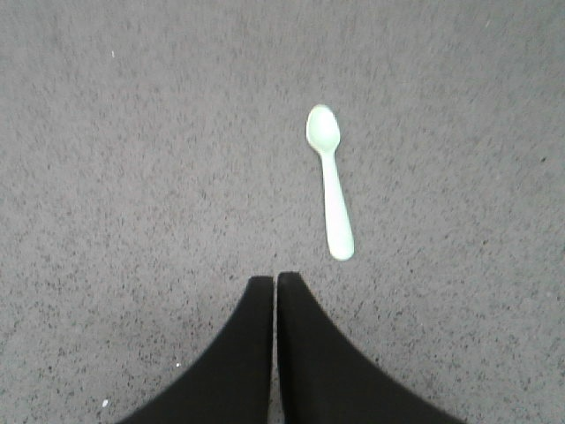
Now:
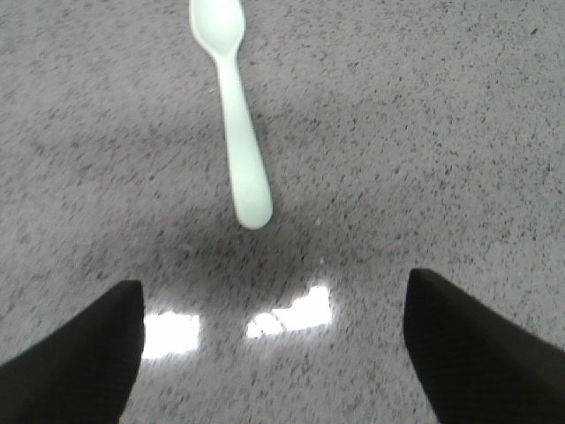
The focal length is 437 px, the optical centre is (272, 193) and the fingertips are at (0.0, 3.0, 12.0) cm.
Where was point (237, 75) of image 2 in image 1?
[334, 165]
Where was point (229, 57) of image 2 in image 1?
[329, 155]
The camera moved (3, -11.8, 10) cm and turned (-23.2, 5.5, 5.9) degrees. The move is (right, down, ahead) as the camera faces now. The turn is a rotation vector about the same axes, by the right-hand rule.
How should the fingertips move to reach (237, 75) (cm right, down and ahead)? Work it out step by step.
In image 1: (334, 165)
Lens distortion: small
Without the rotation = (334, 165) rotated by (23.2, -5.5, -5.9) degrees = (283, -32)
Parallax in y = -32 - 75 = -107 px
Pixels from centre = -32 - 193 = -225 px
Depth = (focal length * move down - pixels from centre * move ahead) / parallax = (437 * (-11.8) - (-225) * 10) / (-107) = (-5156.6 - (-2250)) / (-107) = -2906.6 / (-107) = 27.2 cm
Right of the camera = (x - centre x) * depth / focal length = (237 - 272) * 27.2 / 437 = -2.2 cm
Down from the camera = (y - centre y) * depth / focal length = (75 - 193) * 27.2 / 437 = -7.3 cm
Offset = (right, down, depth) - fingertips = (-2.2, -7.3, 27.2) - (0.0, 3.0, 12.0) = (-2.2, -10.3, 15.2) cm
Between the fingers? no
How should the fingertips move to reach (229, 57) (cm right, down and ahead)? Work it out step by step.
In image 1: (329, 155)
Lens distortion: small
Without the rotation = (329, 155) rotated by (23.2, -5.5, -5.9) degrees = (276, -44)
Parallax in y = -44 - 57 = -101 px
Pixels from centre = -44 - 193 = -237 px
Depth = (focal length * move down - pixels from centre * move ahead) / parallax = (437 * (-11.8) - (-237) * 10) / (-101) = (-5156.6 - (-2370)) / (-101) = -2786.6 / (-101) = 27.6 cm
Right of the camera = (x - centre x) * depth / focal length = (229 - 272) * 27.6 / 437 = -2.7 cm
Down from the camera = (y - centre y) * depth / focal length = (57 - 193) * 27.6 / 437 = -8.6 cm
Offset = (right, down, depth) - fingertips = (-2.7, -8.6, 27.6) - (0.0, 3.0, 12.0) = (-2.7, -11.6, 15.6) cm
Between the fingers? no
